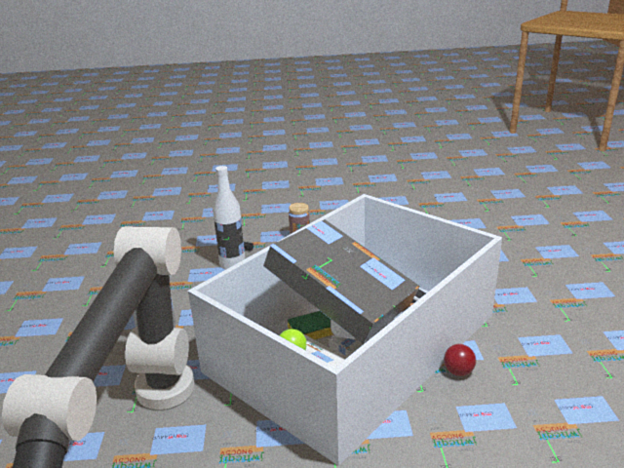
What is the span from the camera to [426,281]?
157.9cm

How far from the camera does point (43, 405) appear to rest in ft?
2.888

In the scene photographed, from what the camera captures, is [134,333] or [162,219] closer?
[134,333]

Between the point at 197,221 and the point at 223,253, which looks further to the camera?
the point at 197,221

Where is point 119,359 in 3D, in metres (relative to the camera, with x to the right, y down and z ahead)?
(-0.450, 0.293, 1.394)

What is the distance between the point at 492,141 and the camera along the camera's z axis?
256.8 centimetres

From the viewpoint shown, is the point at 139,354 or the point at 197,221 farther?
the point at 197,221

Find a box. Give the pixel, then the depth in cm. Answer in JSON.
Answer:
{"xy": [341, 279], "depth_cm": 122.4}

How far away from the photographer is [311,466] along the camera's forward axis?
1106 mm

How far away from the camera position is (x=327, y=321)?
143.8cm

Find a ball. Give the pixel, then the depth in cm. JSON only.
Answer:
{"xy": [459, 360], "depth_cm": 126.7}

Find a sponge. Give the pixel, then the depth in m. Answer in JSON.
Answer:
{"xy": [311, 325], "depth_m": 1.427}

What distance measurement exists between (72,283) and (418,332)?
1025mm

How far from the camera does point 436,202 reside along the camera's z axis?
206.9 cm

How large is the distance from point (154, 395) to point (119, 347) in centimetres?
24.8

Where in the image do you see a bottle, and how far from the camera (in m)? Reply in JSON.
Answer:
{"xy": [227, 223], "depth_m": 1.654}

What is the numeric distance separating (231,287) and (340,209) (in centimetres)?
38.7

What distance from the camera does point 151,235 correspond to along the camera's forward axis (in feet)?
3.767

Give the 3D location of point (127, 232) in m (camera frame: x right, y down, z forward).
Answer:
(-0.359, -0.003, 1.157)

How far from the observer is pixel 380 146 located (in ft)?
8.428

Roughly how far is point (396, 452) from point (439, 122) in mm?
1989
